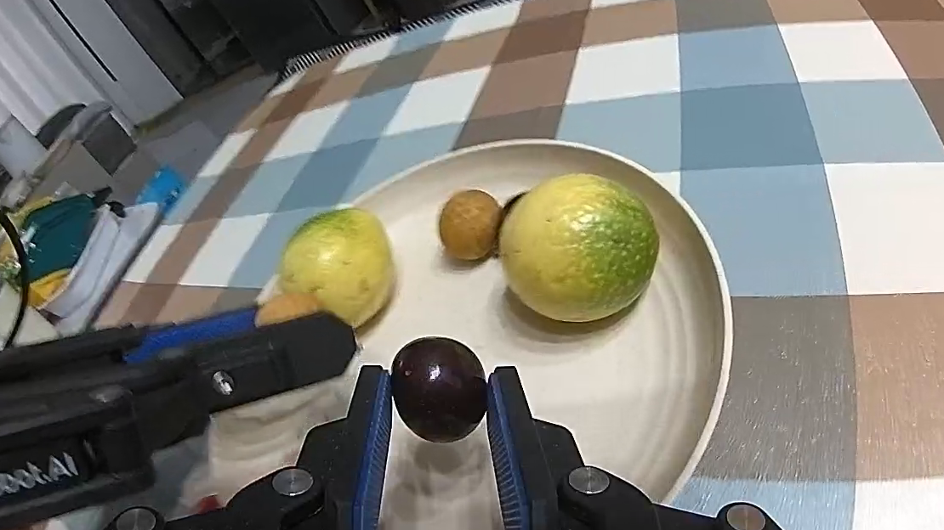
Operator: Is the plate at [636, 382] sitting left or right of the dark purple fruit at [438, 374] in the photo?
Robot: right
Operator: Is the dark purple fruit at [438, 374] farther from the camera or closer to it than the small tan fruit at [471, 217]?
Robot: closer
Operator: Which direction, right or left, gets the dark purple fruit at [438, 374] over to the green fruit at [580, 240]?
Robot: right
